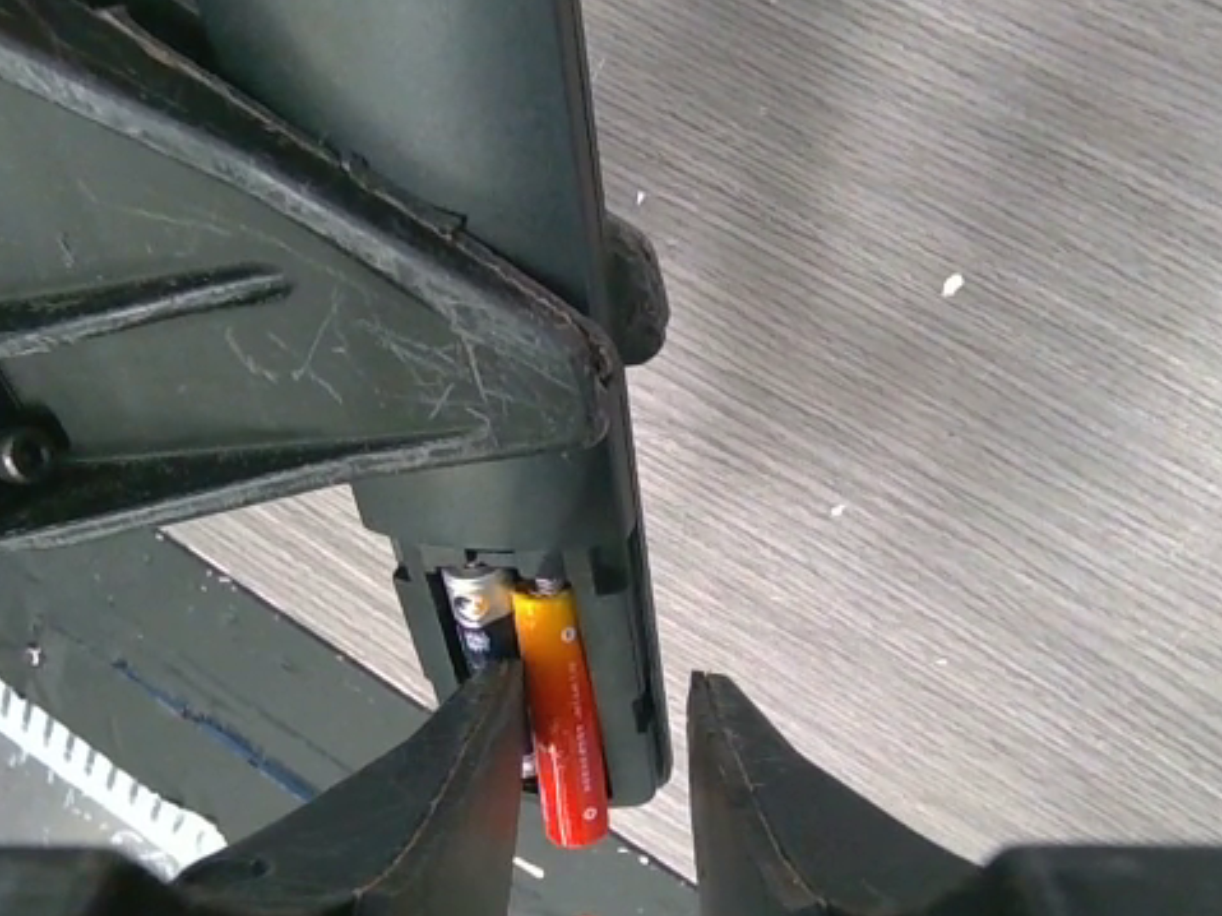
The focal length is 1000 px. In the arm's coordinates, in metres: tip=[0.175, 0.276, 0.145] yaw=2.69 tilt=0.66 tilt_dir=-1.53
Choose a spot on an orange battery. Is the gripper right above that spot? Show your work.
Orange battery: at (547, 613)
Spot straight below the gripper: (602, 689)
Error right in the image ≈ -0.004 m
Error up in the image ≈ 0.016 m
Image right, in the arm's axes = (cos(yaw), sin(yaw)) = (cos(2.69), sin(2.69)) = (-0.900, 0.436)
Image up, in the arm's axes = (-sin(yaw), cos(yaw)) = (-0.436, -0.900)
Move = error right × image right + error up × image up = -0.004 × (-0.900, 0.436) + 0.016 × (-0.436, -0.900) = (-0.003, -0.016) m
New position = tip + move = (0.175, 0.276) + (-0.003, -0.016) = (0.172, 0.260) m
Distance to move = √((-0.003)² + (-0.016)²) = 0.016 m
Lined up (within 0.02 m)? 0.016 < 0.02, so yes
